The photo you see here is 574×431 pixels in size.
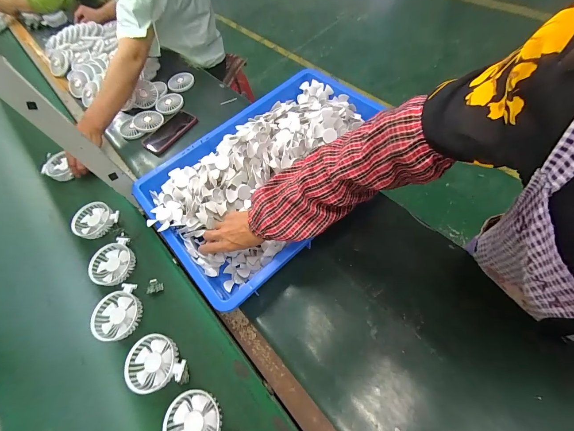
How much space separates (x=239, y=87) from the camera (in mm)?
1341

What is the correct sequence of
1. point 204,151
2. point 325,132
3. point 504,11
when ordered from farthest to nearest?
1. point 504,11
2. point 204,151
3. point 325,132

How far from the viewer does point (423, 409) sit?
1.334ft

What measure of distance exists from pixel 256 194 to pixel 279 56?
6.629 feet

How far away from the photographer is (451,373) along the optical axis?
1.389 ft

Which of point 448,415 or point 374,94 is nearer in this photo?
point 448,415

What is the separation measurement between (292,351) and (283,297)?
0.093 m

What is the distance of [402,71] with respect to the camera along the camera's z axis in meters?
1.836

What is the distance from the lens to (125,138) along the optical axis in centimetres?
75.9

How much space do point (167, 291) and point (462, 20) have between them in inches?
91.64

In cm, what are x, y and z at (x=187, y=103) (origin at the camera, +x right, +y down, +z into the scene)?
(-31.3, -34.9, 81.5)

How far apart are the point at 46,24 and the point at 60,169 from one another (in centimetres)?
93.2

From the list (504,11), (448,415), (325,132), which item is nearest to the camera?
(448,415)

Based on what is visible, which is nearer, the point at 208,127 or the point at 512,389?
the point at 512,389

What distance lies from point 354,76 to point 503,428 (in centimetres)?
196.6

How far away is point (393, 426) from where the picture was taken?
0.399 meters

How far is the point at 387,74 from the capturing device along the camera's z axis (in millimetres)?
1859

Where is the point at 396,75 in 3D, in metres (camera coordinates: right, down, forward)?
(0.771, -0.984, 1.851)

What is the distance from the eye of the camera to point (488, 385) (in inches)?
16.17

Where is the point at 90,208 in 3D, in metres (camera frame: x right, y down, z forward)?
(-0.475, -0.016, 0.625)

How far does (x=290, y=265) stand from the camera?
20.38 inches

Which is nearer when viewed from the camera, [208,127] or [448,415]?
[448,415]

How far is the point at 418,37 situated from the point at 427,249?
1.937 m
